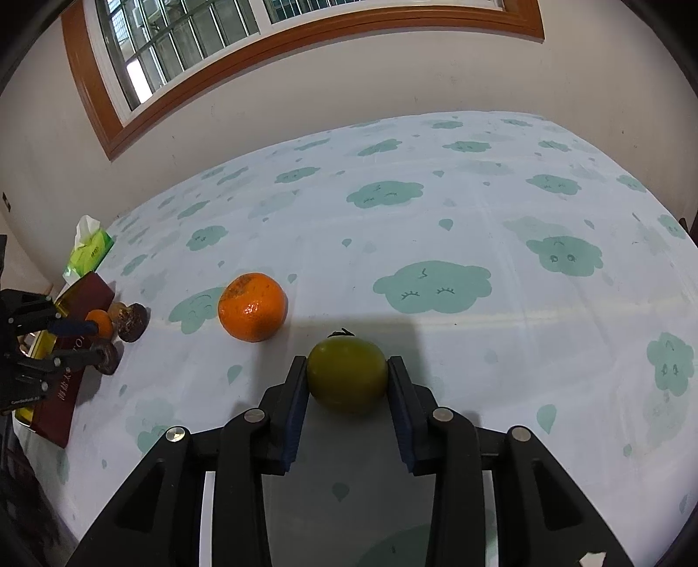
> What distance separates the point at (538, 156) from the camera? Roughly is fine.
Around 24 centimeters.
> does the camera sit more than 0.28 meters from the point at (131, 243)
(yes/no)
Yes.
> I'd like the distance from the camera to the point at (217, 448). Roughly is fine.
The depth is 7 centimeters.
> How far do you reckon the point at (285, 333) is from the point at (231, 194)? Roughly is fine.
29 centimeters
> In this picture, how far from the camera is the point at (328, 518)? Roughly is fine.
It's roughly 9 centimeters from the lens.
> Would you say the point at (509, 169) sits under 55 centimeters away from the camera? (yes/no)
Yes.
